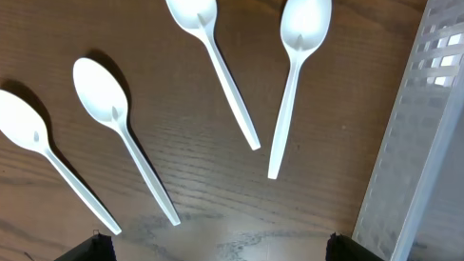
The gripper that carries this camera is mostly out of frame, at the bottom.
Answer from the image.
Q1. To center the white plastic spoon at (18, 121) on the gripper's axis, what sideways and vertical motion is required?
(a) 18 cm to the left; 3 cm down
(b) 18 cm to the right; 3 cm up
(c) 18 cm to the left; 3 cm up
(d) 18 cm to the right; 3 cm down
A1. (a)

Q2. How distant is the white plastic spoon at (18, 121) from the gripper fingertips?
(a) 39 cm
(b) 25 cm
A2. (b)

